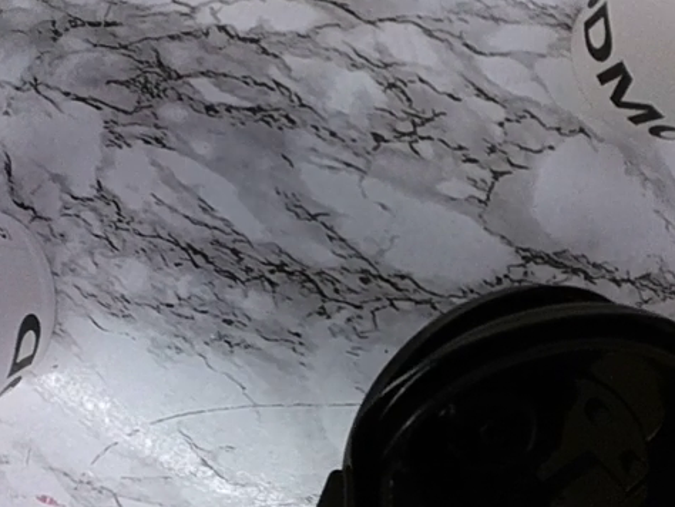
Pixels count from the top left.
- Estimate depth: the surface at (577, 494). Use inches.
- 4 in
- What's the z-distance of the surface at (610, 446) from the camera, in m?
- 0.09 m
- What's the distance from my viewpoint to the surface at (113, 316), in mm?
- 147 mm
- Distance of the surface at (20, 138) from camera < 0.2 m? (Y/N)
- Y
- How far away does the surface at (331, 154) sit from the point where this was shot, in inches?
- 6 in
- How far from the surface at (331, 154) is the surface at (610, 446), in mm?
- 114 mm
